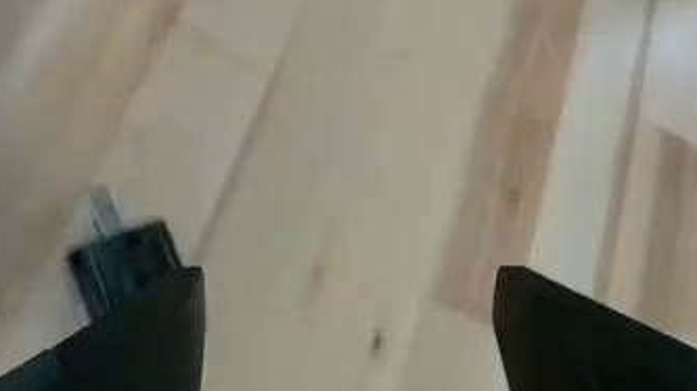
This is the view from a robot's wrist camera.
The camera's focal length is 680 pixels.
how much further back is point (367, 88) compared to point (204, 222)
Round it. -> Point (367, 88) is 2 inches farther back.
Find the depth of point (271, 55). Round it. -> I'd estimate 11 inches.
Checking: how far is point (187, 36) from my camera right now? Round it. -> Roughly 10 inches.
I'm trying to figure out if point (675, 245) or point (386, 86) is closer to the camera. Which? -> It's point (386, 86).
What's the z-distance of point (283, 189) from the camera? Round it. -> Roughly 10 inches.
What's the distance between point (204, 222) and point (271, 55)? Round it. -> It comes to 3 inches.
